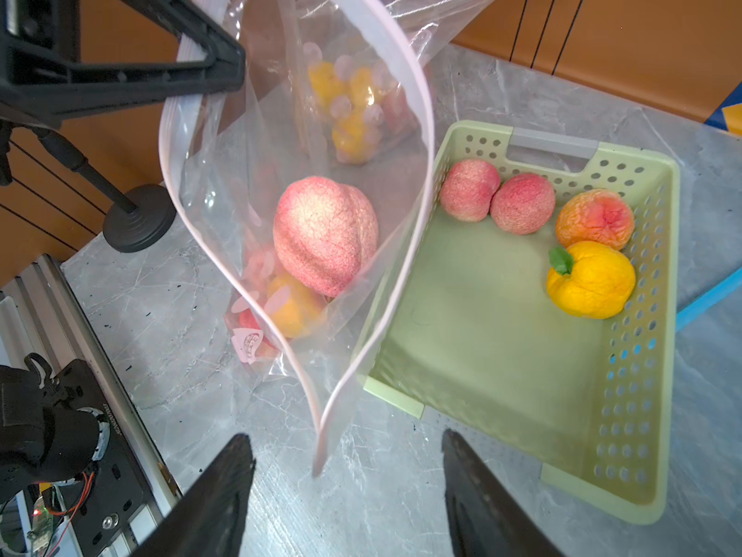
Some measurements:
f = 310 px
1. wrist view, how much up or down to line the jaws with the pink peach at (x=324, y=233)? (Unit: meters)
0.033 meters up
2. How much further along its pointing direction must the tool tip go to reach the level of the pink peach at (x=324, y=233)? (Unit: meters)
0.089 meters
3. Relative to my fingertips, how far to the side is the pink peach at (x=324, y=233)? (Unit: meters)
0.013 meters to the left
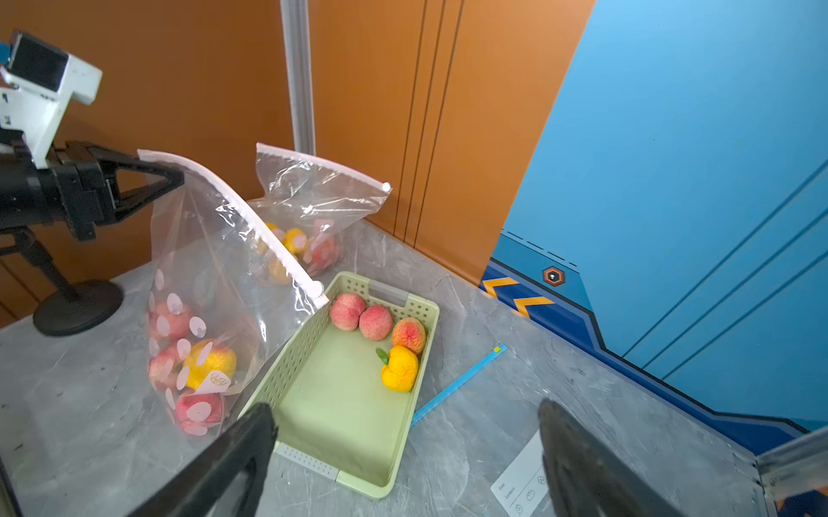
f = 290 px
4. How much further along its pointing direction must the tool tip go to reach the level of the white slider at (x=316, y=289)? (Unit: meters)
0.180 meters
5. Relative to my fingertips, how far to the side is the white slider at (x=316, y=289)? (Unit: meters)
0.090 meters to the left
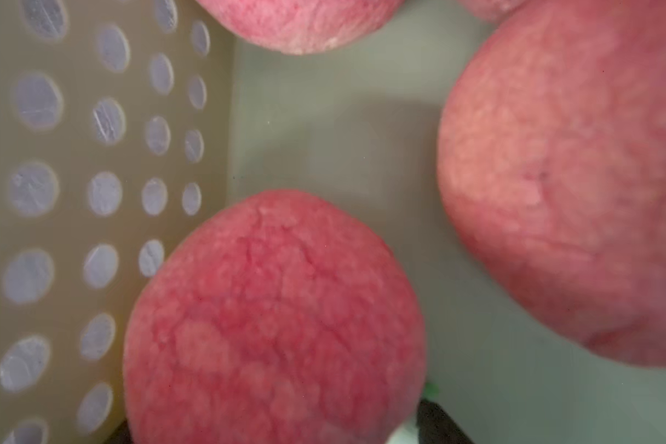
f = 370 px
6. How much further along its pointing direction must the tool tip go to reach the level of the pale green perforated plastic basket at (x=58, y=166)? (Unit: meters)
0.005 meters
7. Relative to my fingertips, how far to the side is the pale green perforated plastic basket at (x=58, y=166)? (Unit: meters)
0.045 meters to the left
